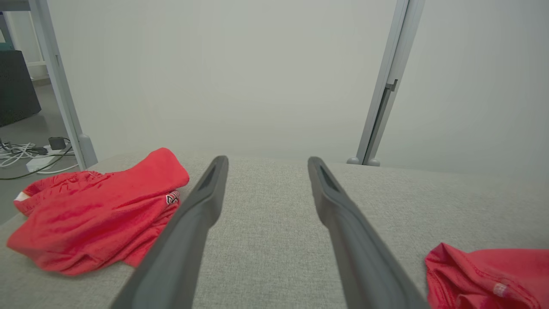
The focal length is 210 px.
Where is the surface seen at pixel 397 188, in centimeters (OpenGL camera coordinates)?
(20.2, -6.4, -34.0)

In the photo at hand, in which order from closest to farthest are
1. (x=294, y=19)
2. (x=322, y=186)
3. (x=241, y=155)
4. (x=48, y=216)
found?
(x=322, y=186), (x=48, y=216), (x=294, y=19), (x=241, y=155)

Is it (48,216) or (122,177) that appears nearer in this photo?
(48,216)

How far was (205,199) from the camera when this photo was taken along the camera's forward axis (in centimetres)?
7.8

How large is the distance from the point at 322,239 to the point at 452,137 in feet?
2.261

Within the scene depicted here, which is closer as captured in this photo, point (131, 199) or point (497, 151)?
point (131, 199)

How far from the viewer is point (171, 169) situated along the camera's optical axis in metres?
0.271

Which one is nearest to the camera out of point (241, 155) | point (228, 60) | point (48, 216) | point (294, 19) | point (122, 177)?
point (48, 216)

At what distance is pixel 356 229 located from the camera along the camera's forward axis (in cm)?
6.6

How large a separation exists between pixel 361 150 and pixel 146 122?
737 mm

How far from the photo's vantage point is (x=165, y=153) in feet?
0.955

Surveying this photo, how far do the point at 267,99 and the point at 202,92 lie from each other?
20.5cm

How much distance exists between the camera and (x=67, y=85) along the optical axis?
0.679 meters

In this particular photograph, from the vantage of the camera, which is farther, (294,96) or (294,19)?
(294,96)

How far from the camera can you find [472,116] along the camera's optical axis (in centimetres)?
62.8

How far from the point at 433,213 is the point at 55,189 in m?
0.488

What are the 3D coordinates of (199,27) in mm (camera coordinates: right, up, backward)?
(-206, 337, -574)

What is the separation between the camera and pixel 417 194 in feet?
1.077

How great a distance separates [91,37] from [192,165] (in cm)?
58.1

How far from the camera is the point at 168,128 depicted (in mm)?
722

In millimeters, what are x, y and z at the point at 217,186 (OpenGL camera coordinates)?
(-23, -15, -85)

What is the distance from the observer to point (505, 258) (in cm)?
19.2

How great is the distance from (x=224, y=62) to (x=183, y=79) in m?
0.142
